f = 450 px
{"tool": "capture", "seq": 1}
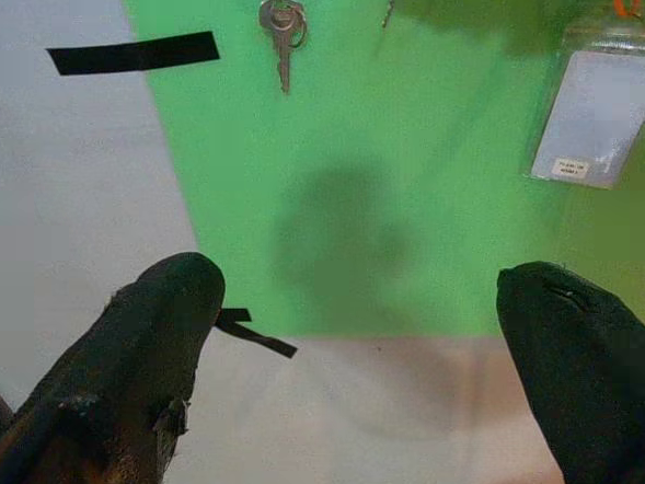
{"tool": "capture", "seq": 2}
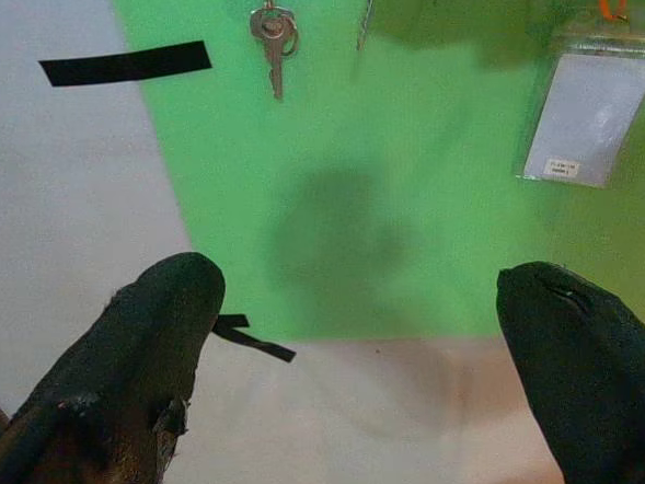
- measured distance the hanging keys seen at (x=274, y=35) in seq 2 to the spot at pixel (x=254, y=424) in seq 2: 39cm
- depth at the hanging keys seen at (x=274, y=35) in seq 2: 25cm
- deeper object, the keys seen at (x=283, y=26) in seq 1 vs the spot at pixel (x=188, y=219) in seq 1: The spot at pixel (x=188, y=219) in seq 1
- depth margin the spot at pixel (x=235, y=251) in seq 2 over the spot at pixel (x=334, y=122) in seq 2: 6cm
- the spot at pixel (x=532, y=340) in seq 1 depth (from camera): 9cm
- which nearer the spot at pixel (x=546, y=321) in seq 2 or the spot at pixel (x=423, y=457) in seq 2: The spot at pixel (x=546, y=321) in seq 2
